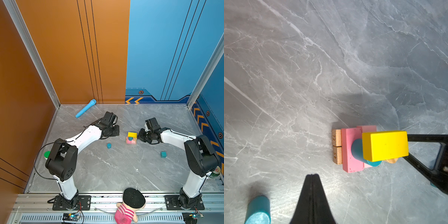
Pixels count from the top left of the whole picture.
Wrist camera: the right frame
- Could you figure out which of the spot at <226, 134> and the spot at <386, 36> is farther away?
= spot at <386, 36>
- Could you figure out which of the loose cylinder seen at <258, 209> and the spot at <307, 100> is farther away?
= spot at <307, 100>
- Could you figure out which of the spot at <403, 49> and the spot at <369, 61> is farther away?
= spot at <403, 49>
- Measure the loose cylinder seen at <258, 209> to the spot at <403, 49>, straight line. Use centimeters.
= 38.3
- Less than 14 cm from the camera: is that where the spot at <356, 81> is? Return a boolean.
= false
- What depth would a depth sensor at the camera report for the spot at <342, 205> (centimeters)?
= 21.7
